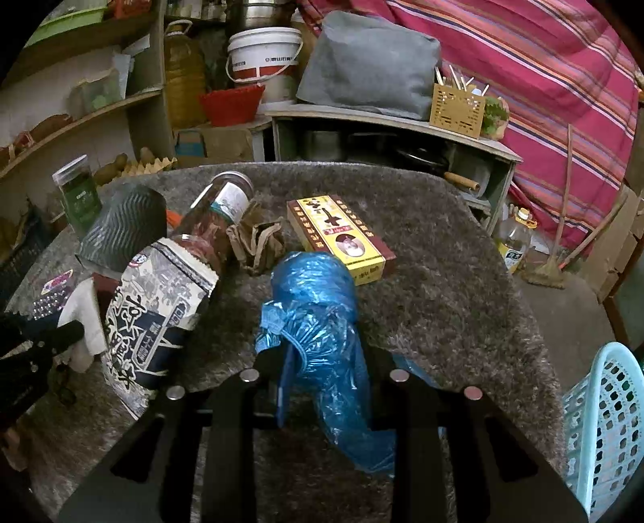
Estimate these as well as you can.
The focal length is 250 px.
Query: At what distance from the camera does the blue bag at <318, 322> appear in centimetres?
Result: It's about 10.3cm away.
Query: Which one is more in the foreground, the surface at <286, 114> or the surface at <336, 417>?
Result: The surface at <336, 417>.
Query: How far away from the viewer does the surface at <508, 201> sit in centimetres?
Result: Somewhere near 91.5cm.
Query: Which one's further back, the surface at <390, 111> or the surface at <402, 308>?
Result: The surface at <390, 111>, by depth.
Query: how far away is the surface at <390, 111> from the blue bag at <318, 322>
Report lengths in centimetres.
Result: They're about 72.6cm apart.
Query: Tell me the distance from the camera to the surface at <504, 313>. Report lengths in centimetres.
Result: I'd estimate 16.6cm.
